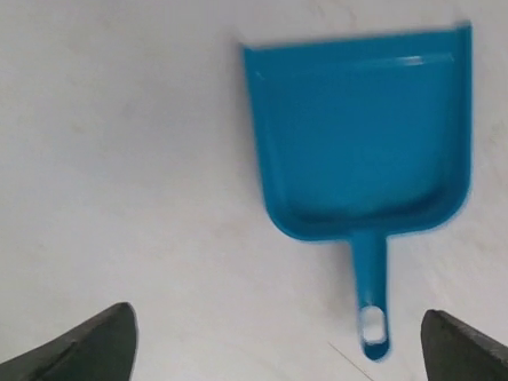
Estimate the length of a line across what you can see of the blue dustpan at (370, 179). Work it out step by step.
True size ≈ 18.8 cm
Endpoints: (357, 39), (387, 350)
Size in the image = √((387 − 357)² + (350 − 39)²) = 312 px
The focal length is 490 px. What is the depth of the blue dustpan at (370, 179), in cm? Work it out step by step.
Distance = focal length × true size ÷ size in the image = 490 × 18.8 ÷ 312 = 29.5 cm
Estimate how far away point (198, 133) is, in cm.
29.3
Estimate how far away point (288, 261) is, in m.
0.309
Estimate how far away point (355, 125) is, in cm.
28.7
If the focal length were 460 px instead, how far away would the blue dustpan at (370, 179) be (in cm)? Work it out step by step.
Distance = focal length × true size ÷ size in the image = 460 × 18.8 ÷ 312 = 27.7 cm
